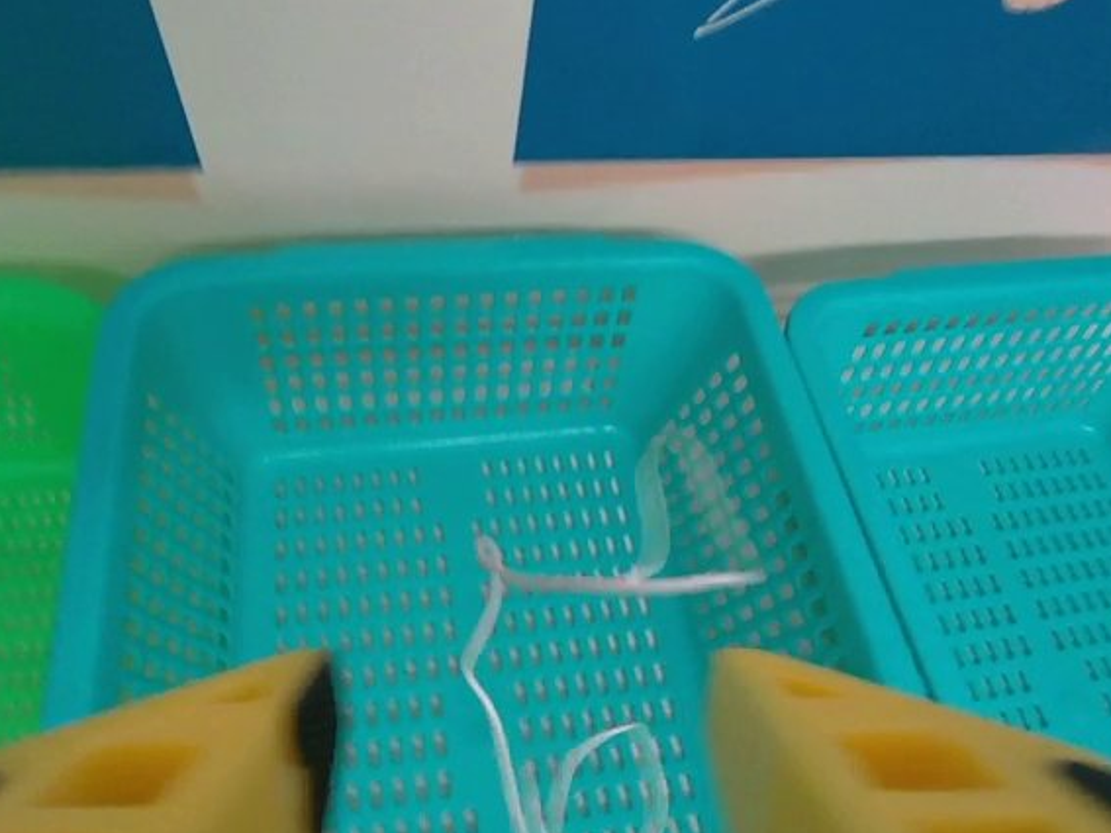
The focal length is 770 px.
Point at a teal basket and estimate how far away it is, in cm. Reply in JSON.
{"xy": [316, 418], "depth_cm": 35.8}
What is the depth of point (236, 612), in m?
0.324
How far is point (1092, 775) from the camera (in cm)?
6.2
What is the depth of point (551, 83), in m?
0.286
